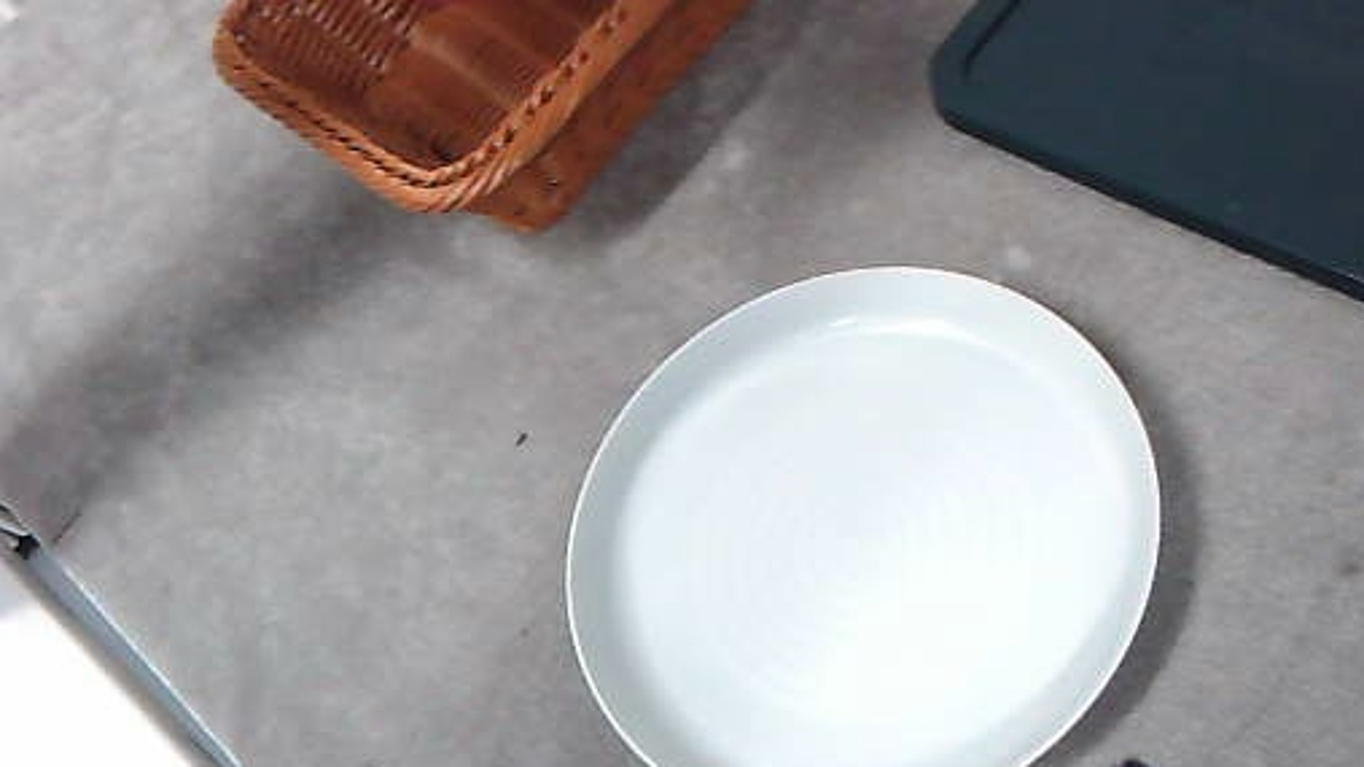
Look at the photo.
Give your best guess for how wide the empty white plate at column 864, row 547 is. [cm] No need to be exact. 19 centimeters, roughly.
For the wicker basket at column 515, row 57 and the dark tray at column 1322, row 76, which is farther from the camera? My answer is the wicker basket.
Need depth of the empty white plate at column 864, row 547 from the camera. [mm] 383 millimeters from the camera.
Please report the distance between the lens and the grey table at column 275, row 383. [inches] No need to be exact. Roughly 20 inches.
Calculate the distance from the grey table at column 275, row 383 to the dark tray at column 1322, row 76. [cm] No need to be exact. I get 41 centimeters.
